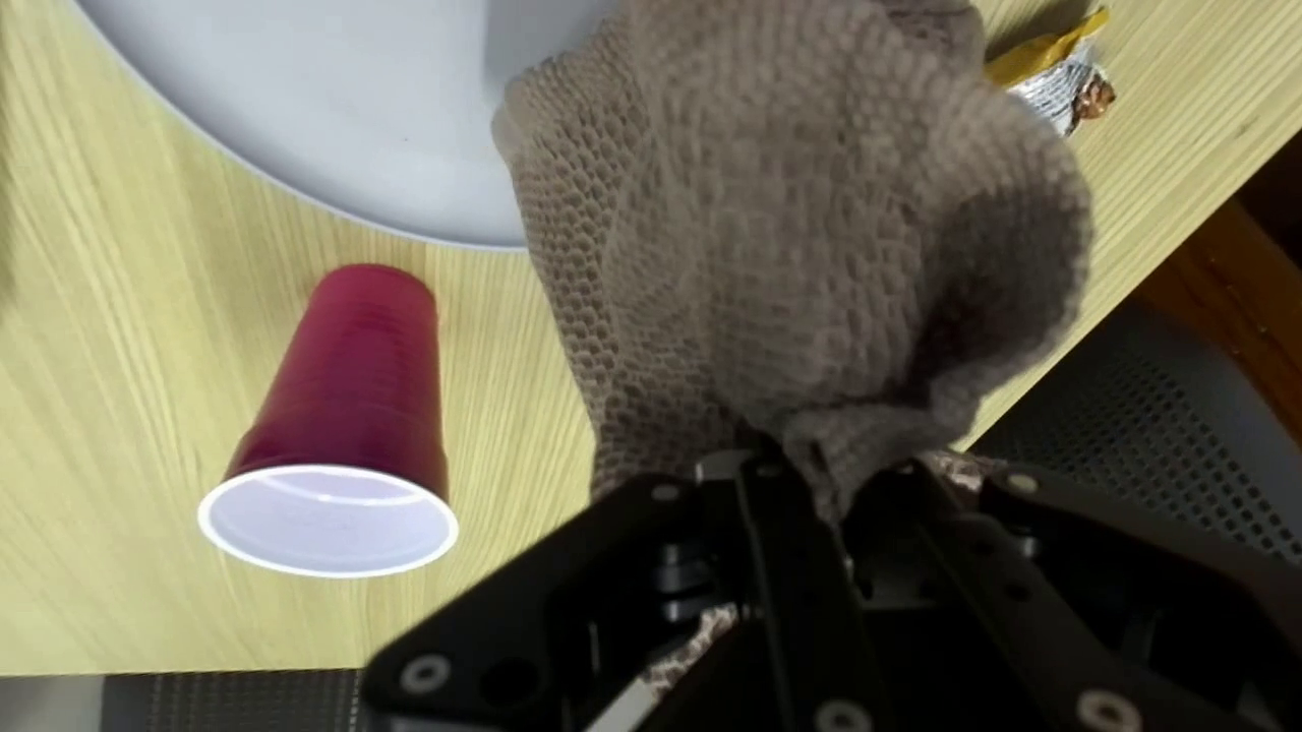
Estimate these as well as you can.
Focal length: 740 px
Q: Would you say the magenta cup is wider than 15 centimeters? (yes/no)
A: No
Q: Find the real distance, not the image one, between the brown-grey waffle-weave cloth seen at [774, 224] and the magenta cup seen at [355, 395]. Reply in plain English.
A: I get 21.1 centimeters.
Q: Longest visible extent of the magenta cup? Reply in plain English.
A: It measures roughly 12.8 centimeters.
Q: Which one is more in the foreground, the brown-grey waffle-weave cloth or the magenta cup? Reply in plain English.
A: That would be the brown-grey waffle-weave cloth.
